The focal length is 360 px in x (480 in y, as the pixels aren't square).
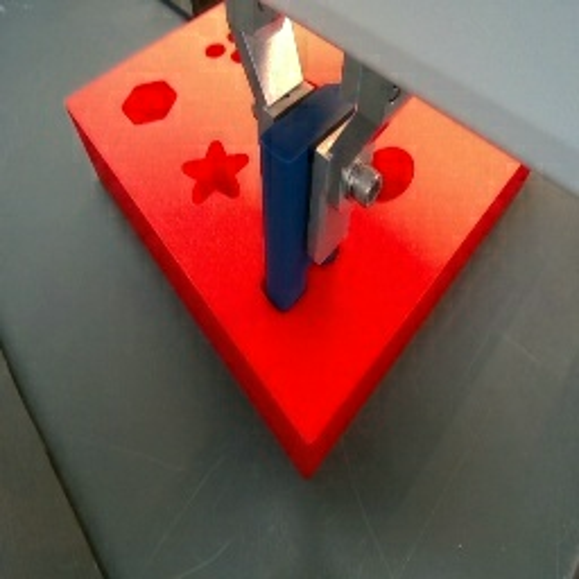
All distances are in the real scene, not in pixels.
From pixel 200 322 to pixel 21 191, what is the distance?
17.8 cm

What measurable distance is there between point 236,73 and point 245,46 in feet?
0.418

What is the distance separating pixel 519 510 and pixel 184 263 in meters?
0.182

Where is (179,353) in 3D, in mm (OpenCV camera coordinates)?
(-60, 27, 206)

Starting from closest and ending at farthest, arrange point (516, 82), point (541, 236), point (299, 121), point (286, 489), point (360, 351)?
point (516, 82)
point (299, 121)
point (360, 351)
point (286, 489)
point (541, 236)

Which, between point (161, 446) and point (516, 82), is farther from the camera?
point (161, 446)

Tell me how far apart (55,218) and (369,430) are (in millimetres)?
241

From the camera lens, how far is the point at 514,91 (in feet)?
0.198

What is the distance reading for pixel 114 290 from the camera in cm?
22.7

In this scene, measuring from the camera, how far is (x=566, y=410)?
0.604ft

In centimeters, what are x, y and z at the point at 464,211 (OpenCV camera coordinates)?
(9.2, -3.1, 17.9)

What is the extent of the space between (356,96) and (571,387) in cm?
17.9

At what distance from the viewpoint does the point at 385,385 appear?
0.193m

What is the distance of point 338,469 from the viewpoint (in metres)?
0.177

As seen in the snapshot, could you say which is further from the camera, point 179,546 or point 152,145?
point 152,145

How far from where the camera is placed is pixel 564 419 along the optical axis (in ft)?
0.598

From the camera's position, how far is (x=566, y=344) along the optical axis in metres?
0.199

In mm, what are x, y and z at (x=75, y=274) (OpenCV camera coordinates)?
(-137, -9, 233)

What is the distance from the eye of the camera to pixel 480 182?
18.7cm

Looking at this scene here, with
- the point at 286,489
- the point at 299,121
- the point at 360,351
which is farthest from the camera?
the point at 286,489

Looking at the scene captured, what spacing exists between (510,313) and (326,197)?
15.2cm

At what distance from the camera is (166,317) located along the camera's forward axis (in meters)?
0.216
